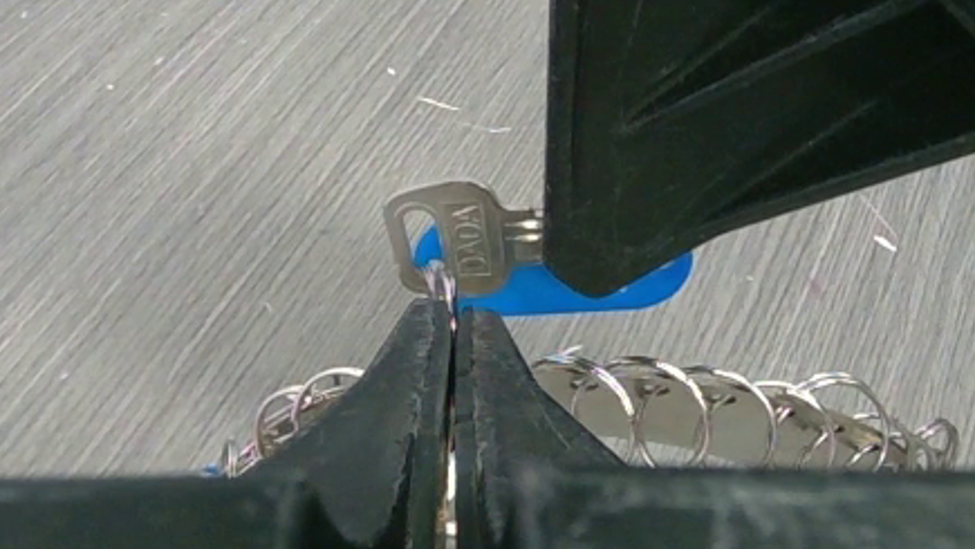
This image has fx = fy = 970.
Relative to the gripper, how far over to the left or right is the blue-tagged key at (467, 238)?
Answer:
0.3 centimetres right
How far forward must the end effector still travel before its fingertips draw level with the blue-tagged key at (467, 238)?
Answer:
Approximately 2.2 centimetres
